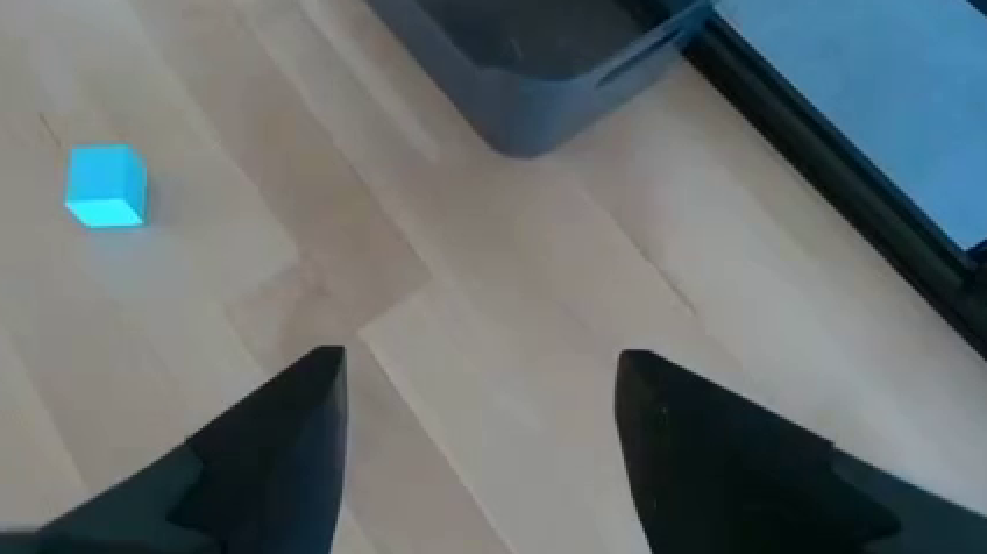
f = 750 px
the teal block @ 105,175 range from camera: 36.5 centimetres
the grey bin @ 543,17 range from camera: 43.6 centimetres
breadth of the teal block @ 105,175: 3.6 centimetres
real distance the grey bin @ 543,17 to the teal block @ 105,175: 25.8 centimetres
